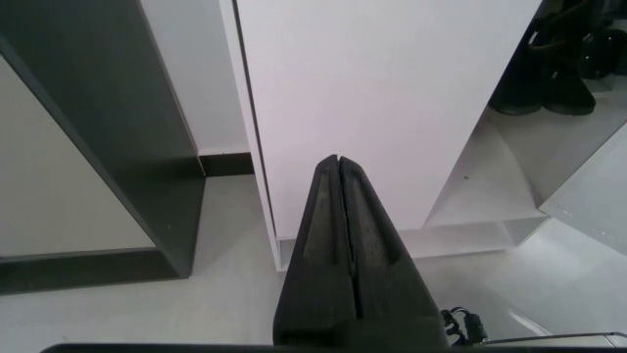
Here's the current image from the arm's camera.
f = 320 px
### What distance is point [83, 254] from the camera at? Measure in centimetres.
47.7 cm.

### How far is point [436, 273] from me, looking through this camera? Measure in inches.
23.8 in.

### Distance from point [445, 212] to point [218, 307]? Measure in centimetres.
41.8 cm.

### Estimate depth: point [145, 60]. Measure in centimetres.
47.3 cm.

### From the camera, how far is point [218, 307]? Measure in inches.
21.7 in.

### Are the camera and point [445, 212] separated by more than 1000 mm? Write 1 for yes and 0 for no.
0

